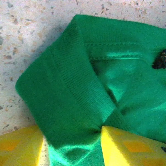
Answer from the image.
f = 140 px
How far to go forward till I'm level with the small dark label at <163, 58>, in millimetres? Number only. 48
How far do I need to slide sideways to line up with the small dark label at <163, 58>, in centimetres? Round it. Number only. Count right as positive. +8
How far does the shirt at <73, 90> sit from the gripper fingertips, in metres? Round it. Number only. 0.03
